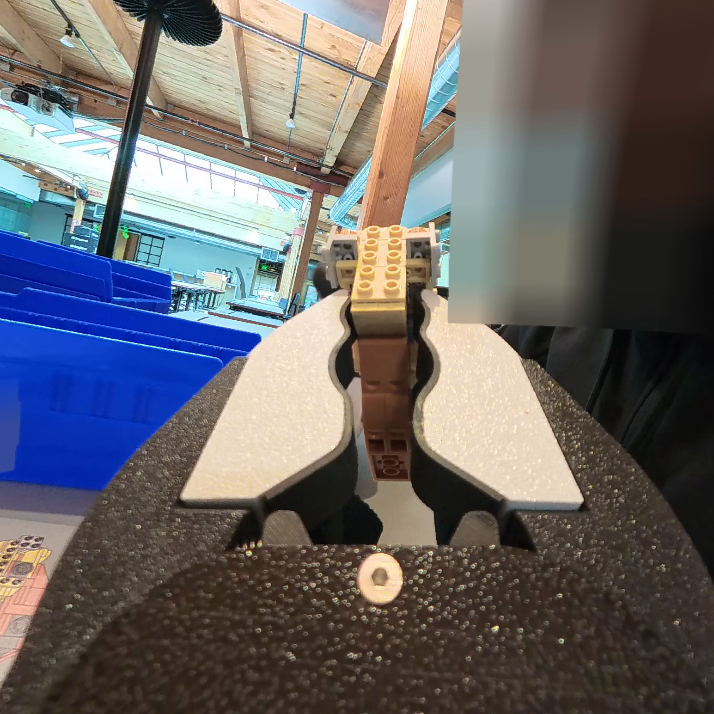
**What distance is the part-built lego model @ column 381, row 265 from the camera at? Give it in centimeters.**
11.7 cm

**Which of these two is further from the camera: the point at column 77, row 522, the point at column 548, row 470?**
The point at column 77, row 522

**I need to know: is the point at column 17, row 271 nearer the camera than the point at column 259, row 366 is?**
No

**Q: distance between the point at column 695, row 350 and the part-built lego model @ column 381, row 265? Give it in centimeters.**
24.0 cm

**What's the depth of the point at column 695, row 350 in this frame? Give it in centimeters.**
22.5 cm

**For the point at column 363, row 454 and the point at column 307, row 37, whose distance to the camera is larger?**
The point at column 307, row 37

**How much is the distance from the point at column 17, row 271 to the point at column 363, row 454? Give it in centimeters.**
55.7 cm

